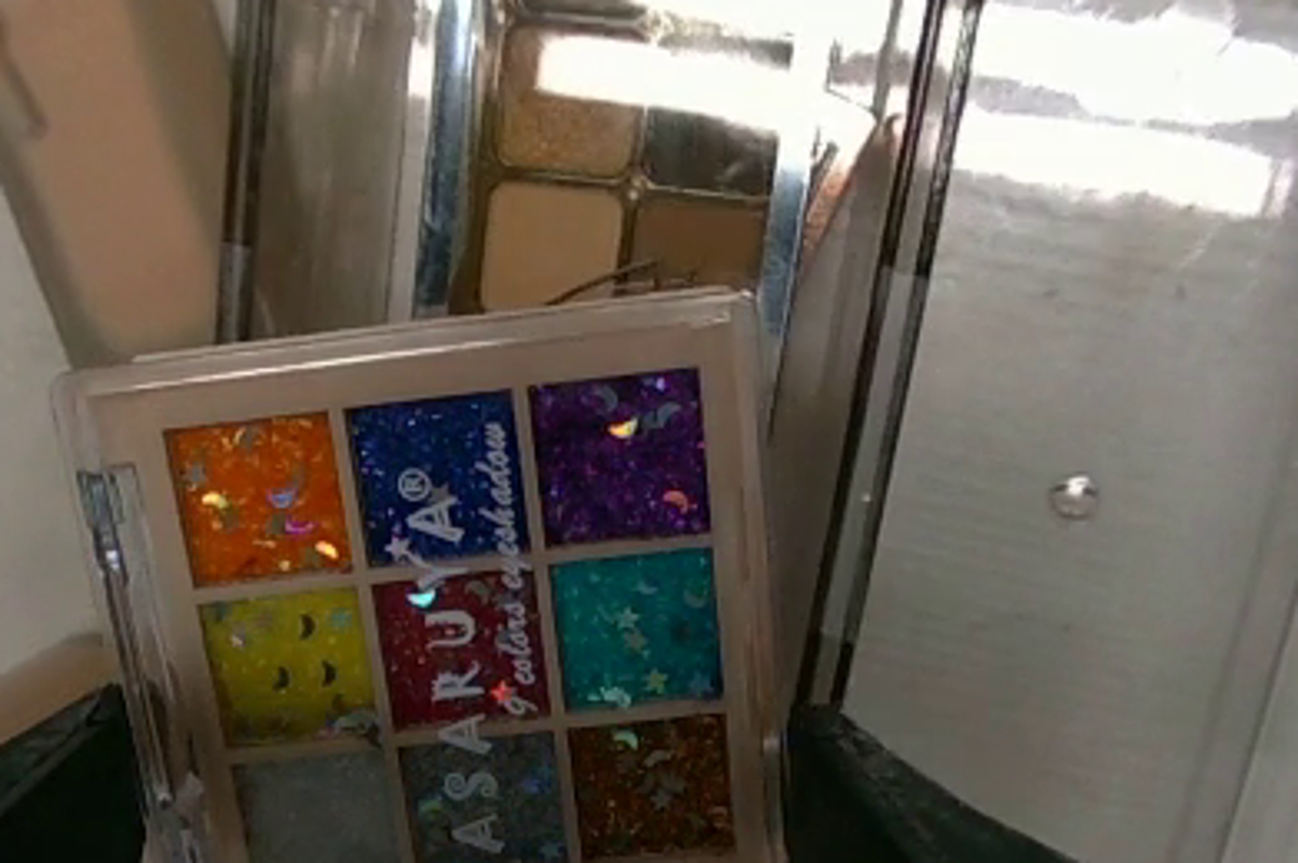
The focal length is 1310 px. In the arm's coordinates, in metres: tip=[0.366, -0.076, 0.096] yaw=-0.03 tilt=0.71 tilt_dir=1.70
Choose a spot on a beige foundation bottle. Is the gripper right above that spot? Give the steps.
Beige foundation bottle: pixel (84, 38)
Going straight down, the gripper lands at: (466, 726)
Error right in the image ≈ -0.063 m
Error up in the image ≈ 0.085 m
Image right, in the arm's axes = (cos(yaw), sin(yaw)) = (cos(-0.03), sin(-0.03)) = (1.000, -0.030)
Image up, in the arm's axes = (-sin(yaw), cos(yaw)) = (0.030, 1.000)
Move = error right × image right + error up × image up = -0.063 × (1.000, -0.030) + 0.085 × (0.030, 1.000) = (-0.060, 0.087) m
New position = tip + move = (0.366, -0.076) + (-0.060, 0.087) = (0.306, 0.011) m
Distance to move = √((-0.060)² + 0.087²) = 0.106 m
Lined up (within 0.02 m)? 0.106 ≥ 0.02, so no
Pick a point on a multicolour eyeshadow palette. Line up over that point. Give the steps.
Multicolour eyeshadow palette: pixel (429, 575)
Going straight down, the gripper lands at: (466, 726)
Error right in the image ≈ -0.002 m
Error up in the image ≈ 0.019 m
Image right, in the arm's axes = (cos(yaw), sin(yaw)) = (cos(-0.03), sin(-0.03)) = (1.000, -0.030)
Image up, in the arm's axes = (-sin(yaw), cos(yaw)) = (0.030, 1.000)
Move = error right × image right + error up × image up = -0.002 × (1.000, -0.030) + 0.019 × (0.030, 1.000) = (-0.001, 0.019) m
New position = tip + move = (0.366, -0.076) + (-0.001, 0.019) = (0.365, -0.057) m
Distance to move = √((-0.001)² + 0.019²) = 0.019 m
Lined up already (within 0.02 m)? 0.019 < 0.02, so yes
